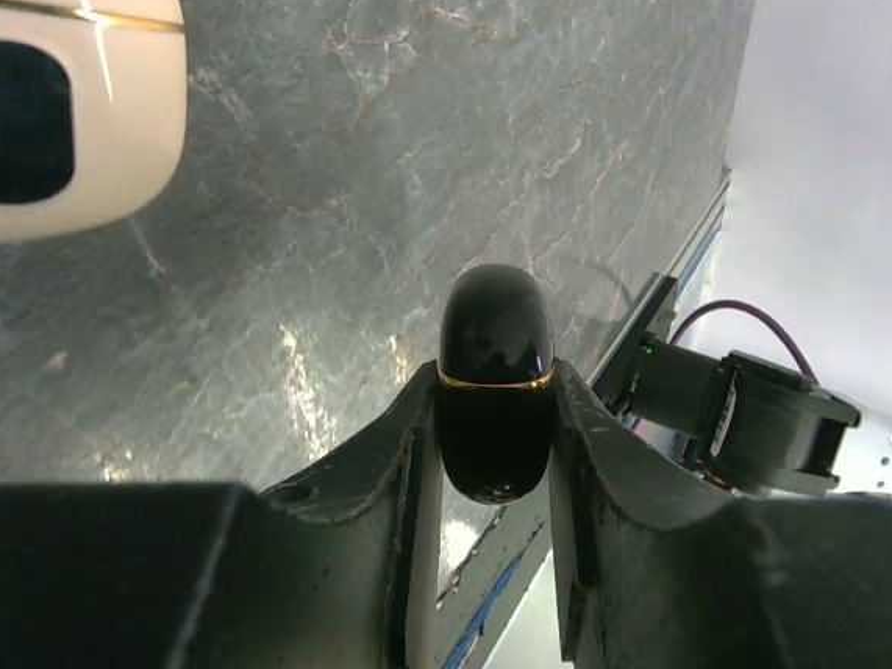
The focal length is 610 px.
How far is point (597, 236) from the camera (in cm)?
34.0
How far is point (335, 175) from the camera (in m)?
0.151
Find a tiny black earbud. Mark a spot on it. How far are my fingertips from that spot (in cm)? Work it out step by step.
Where the fingertips would meet: pixel (498, 373), depth ~ 14.9 cm
Tiny black earbud: pixel (494, 407), depth ~ 11.2 cm
Ahead = object depth - fingertip depth = 11.2 - 14.9 = -3.7 cm
Right of the fingertips ~ 0.0 cm
Down from the fingertips ~ 0.2 cm
Distance = sqrt(ahead**2 + right**2 + down**2) = sqrt((-3.7)**2 + 0.0**2 + 0.2**2) = 3.7 cm
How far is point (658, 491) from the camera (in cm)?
7.5
